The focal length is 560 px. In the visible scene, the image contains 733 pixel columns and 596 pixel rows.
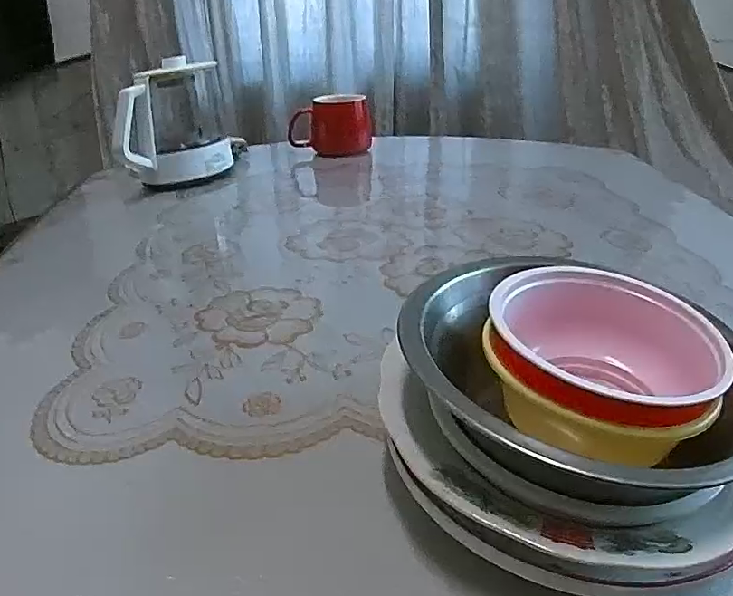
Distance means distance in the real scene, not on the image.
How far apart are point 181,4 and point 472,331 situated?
1893 millimetres

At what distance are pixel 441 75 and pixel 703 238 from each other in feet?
4.83

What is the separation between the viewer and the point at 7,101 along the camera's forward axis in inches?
69.62

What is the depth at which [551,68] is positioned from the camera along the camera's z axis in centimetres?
175.7

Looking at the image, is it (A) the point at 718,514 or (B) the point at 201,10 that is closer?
(A) the point at 718,514

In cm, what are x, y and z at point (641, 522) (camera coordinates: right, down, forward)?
(10.2, 7.6, 17.4)

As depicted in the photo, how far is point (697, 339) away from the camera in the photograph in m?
0.24

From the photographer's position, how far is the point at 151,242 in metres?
0.54

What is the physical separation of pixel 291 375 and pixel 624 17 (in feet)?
6.24

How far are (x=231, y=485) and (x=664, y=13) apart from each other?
2.15 meters

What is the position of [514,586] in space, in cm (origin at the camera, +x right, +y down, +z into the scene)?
(6.1, 11.2, 19.4)

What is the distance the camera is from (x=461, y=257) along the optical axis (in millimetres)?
477

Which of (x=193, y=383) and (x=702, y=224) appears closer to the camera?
(x=193, y=383)

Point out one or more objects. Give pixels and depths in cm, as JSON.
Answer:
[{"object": "tabletop", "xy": [189, 551], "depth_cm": 21.1}]

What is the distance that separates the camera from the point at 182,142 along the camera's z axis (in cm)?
70.3

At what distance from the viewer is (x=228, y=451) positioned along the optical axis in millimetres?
267

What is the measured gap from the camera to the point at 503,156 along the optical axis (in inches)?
32.42

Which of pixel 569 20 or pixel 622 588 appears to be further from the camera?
pixel 569 20
